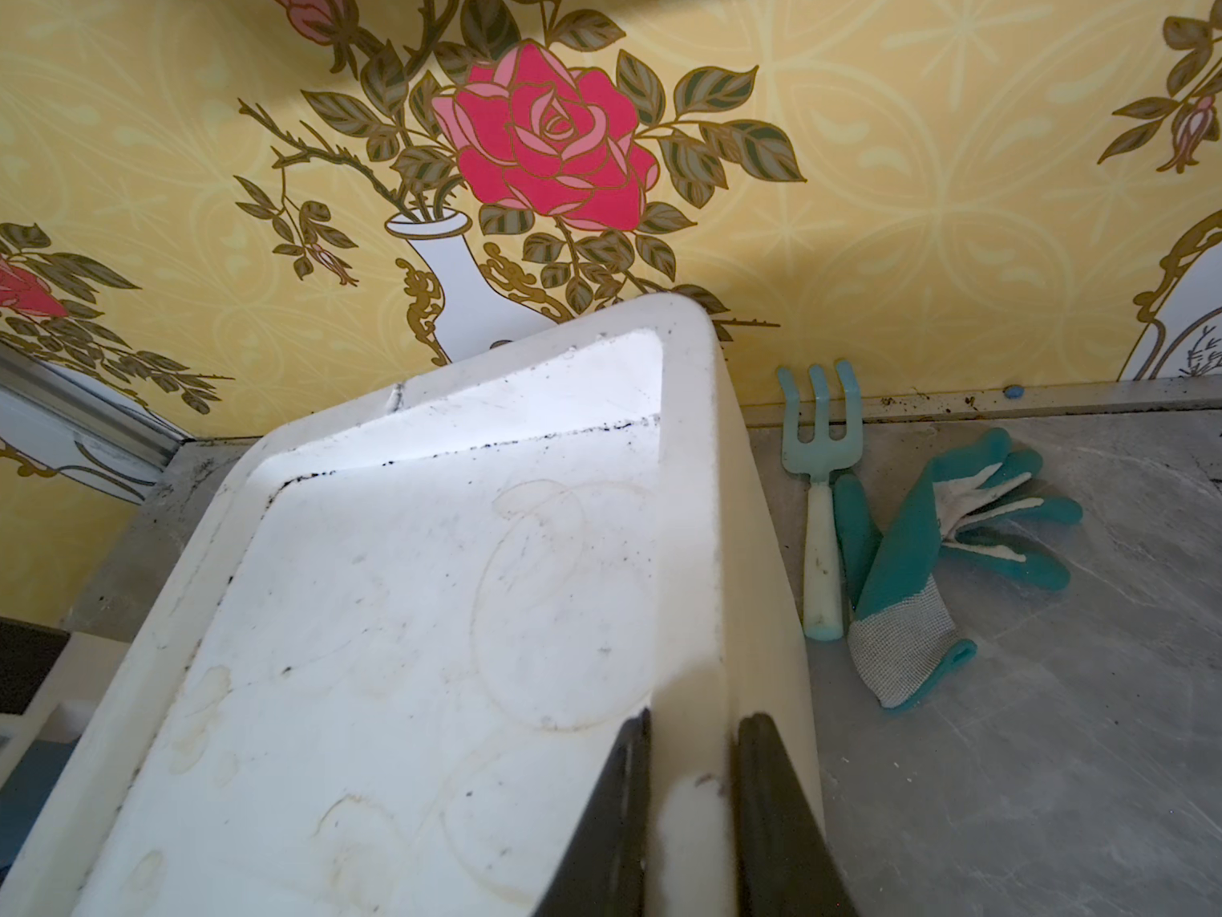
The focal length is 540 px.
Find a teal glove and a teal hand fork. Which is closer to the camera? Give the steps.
Teal glove: at (928, 564), depth ≈ 32.6 cm
Teal hand fork: at (819, 488), depth ≈ 39.7 cm
Comparison: 32.6 < 39.7
Closer: teal glove
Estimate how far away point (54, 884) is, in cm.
14.4
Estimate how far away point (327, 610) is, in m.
0.179
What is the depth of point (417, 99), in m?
0.311
